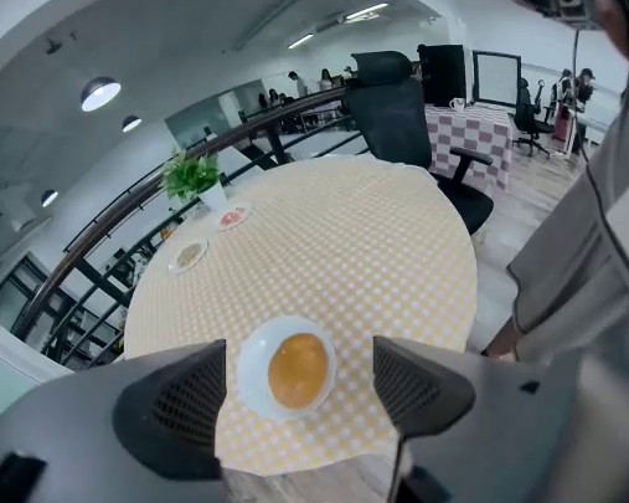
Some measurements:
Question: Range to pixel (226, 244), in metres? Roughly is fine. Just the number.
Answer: 0.51

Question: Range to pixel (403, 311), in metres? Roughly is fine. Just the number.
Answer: 0.27

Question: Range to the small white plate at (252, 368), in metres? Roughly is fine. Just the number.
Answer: 0.26

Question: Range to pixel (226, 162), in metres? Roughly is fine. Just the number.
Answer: 4.34

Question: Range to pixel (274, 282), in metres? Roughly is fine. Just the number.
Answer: 0.37

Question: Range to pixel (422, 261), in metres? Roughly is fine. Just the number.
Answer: 0.32

